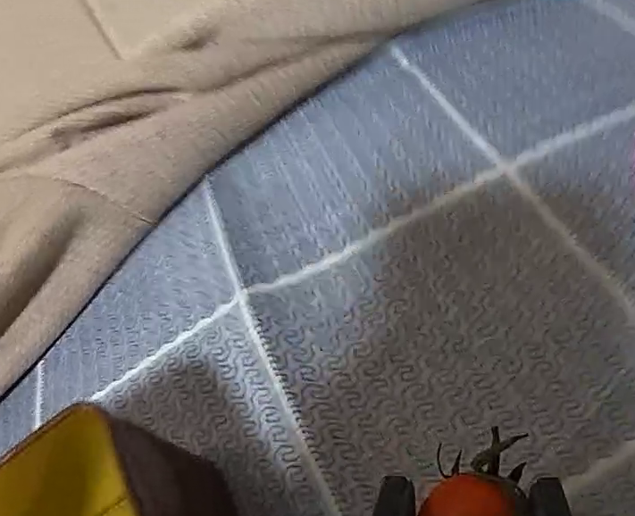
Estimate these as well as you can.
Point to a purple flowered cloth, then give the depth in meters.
no purple flowered cloth visible
How far is point 243,34 from me, looking through this camera?
around 0.300 m
How far away from the viewer does point 321,263 sit?
around 0.221 m
Checking: how far is the grey patterned mat located at 518,307 from my camera right now?
around 0.181 m
How far is point 429,407 from the crumpled beige cloth located at 54,191?
around 0.221 m
